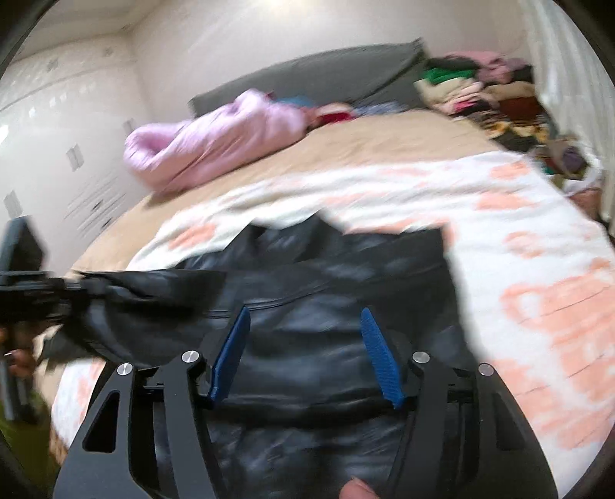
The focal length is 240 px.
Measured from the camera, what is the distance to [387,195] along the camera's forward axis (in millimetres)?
410

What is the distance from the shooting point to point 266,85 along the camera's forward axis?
1.639 m

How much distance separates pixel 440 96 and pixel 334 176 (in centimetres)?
126.3

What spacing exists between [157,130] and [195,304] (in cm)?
113.8

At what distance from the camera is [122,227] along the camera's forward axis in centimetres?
90.9

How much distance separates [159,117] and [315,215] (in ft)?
9.453

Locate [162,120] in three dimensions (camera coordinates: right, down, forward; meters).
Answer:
(-1.686, -1.554, 2.073)

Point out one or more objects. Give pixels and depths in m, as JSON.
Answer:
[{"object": "pink puffy coat", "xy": [215, 138], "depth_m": 0.856}, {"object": "black leather jacket", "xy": [327, 276], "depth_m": 0.241}, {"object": "grey headboard", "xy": [319, 73], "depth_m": 1.502}]

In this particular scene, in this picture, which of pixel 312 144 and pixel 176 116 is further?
pixel 176 116

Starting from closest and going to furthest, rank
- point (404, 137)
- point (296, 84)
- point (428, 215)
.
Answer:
point (428, 215), point (404, 137), point (296, 84)

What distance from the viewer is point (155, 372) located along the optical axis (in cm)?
6.5

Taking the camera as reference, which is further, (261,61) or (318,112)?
(261,61)

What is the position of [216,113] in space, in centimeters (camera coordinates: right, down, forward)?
(-42.5, -65.5, 91.7)

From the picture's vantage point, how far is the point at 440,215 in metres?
0.333

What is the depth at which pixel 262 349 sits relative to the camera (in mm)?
201

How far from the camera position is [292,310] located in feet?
0.734

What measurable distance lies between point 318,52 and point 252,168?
5.100 ft

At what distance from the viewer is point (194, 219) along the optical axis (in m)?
0.557
